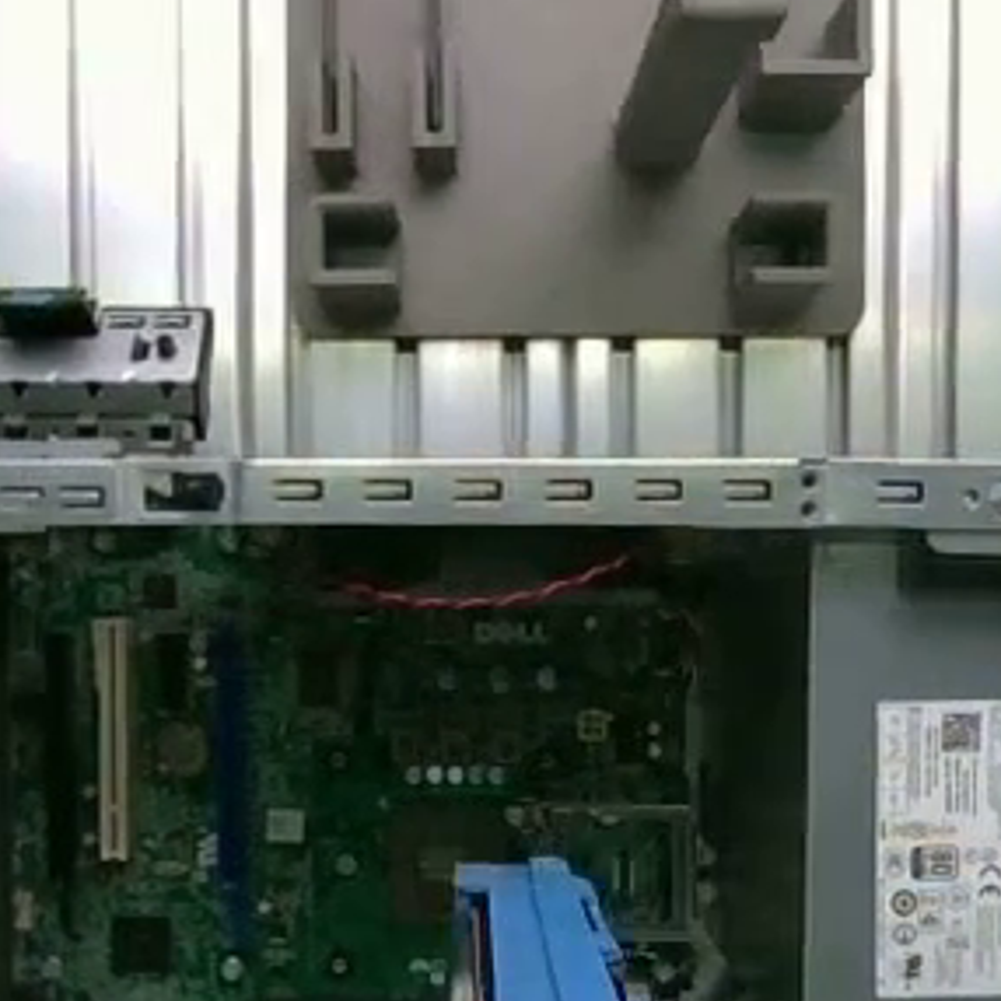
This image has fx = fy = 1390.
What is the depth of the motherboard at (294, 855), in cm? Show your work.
Real span ~ 24.5 cm
Edges: (15, 855), (698, 855)
Span in pixels = 698 - 15 = 683 px
Distance = focal length * real span / span in pixels = 1390 * 24.5 / 683 = 49.9 cm
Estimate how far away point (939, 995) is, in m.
0.36
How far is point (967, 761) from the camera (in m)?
0.36
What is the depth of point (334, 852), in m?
0.50
